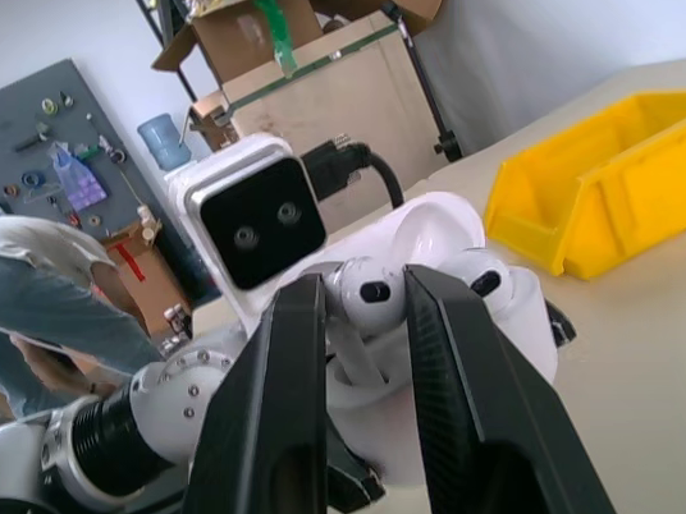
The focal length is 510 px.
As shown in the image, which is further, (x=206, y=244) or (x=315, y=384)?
(x=206, y=244)

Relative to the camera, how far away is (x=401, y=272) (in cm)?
9.9

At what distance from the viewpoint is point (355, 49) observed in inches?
47.76

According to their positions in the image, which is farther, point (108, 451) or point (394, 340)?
point (108, 451)

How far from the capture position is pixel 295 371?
6.6 centimetres

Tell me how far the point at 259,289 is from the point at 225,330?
0.087m

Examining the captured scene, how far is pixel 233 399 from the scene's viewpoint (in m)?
0.065

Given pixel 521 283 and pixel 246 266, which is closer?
pixel 521 283

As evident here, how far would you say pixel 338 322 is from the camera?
0.104 meters

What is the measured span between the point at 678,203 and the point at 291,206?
12.72 inches

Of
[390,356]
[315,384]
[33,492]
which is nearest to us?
[315,384]

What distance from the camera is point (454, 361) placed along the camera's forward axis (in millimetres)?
67

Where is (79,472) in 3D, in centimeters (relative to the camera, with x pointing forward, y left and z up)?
(24.8, 13.2, -10.8)

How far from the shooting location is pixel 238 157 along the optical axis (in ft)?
0.558

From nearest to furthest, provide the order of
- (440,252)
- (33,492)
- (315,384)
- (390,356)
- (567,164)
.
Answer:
(315,384) < (390,356) < (440,252) < (33,492) < (567,164)

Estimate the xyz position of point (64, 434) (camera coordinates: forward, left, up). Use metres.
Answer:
(0.257, 0.144, -0.092)

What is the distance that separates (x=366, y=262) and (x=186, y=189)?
0.299 ft

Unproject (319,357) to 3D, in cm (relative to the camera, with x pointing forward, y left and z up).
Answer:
(6.9, 0.3, -1.4)

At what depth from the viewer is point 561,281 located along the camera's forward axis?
0.386m

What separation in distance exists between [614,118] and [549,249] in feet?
0.599

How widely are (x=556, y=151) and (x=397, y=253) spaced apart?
1.203 ft

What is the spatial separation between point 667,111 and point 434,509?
0.476 meters

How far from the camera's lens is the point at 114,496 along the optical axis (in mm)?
258
